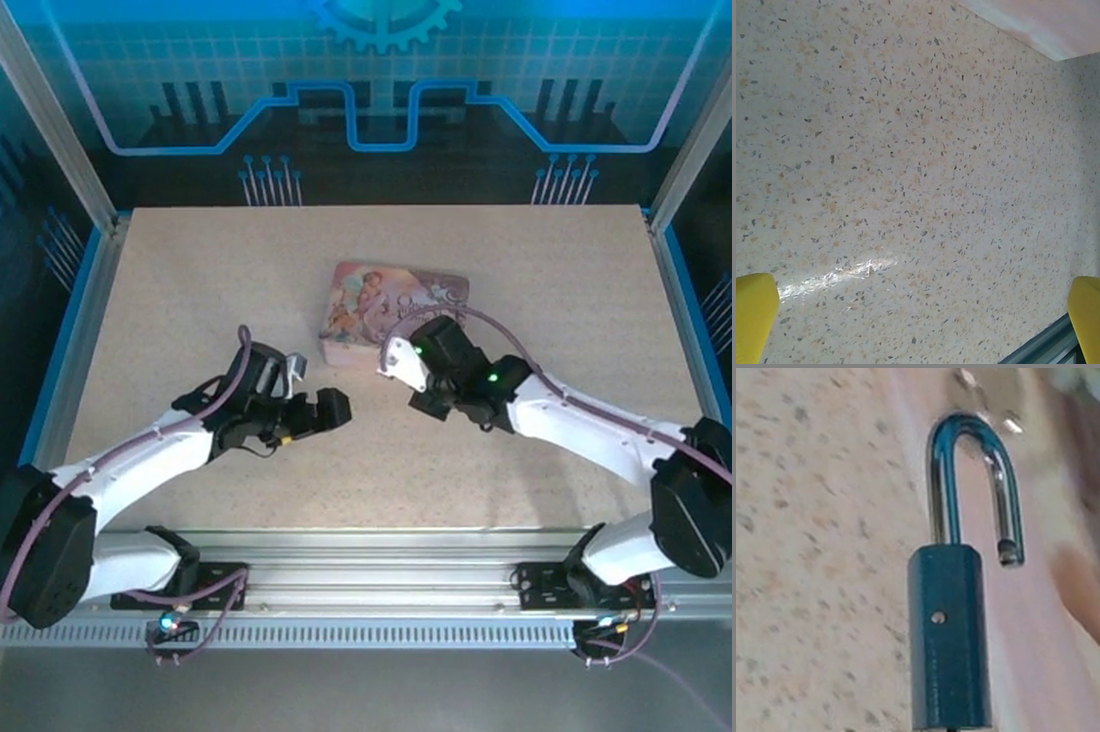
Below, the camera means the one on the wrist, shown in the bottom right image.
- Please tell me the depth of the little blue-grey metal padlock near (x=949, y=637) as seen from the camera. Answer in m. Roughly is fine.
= 0.09
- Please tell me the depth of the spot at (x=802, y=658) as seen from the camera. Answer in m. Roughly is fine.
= 0.21
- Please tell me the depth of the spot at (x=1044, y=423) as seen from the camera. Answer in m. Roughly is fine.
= 0.15
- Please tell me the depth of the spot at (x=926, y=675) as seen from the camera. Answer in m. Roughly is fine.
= 0.09
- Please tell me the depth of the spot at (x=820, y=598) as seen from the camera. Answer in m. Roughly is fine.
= 0.21
